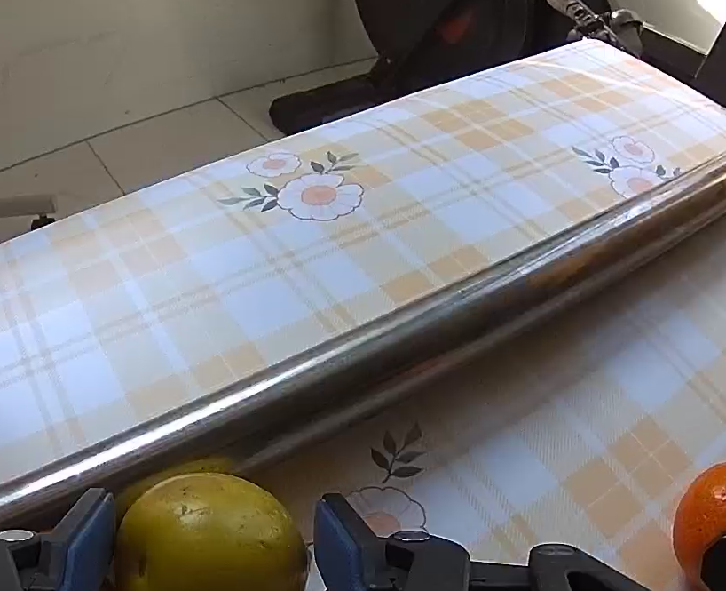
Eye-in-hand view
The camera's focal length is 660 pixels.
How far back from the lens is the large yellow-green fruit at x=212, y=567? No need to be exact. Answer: approx. 0.12 m
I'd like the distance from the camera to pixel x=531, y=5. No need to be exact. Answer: approx. 0.95 m
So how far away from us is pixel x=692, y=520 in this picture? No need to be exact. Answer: approx. 0.16 m
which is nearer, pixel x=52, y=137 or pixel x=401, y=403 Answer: pixel x=401, y=403
